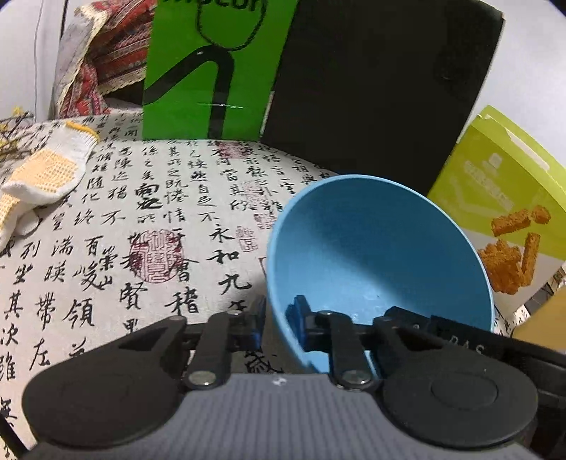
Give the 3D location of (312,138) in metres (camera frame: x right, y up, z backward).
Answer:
(0.044, 0.137, -0.356)

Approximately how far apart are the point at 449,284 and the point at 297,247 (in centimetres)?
11.7

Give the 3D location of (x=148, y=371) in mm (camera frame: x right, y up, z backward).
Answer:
(-35, -36, -57)

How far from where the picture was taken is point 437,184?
32.8 cm

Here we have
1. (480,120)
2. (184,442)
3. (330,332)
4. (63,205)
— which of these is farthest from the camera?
(480,120)

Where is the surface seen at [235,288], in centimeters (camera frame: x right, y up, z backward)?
(-3.4, -3.9, -19.1)

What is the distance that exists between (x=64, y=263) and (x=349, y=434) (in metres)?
0.216

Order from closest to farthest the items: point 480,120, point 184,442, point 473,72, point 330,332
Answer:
point 184,442 → point 330,332 → point 473,72 → point 480,120

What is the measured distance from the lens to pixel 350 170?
365 millimetres

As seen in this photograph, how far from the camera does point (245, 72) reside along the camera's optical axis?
298mm

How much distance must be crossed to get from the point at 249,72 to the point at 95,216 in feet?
0.840

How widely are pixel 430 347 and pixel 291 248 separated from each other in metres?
0.112

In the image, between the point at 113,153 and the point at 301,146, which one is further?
the point at 301,146

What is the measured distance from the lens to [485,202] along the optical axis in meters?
0.264

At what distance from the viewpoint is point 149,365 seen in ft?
0.197

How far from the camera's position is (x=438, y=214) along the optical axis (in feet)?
0.555

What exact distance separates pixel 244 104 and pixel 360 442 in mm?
377

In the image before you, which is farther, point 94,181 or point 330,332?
point 94,181

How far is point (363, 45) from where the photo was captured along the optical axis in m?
0.257

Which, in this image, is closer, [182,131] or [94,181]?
[94,181]

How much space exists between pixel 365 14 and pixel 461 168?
0.237 metres

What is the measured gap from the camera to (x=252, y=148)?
358 mm

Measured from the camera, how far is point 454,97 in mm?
251
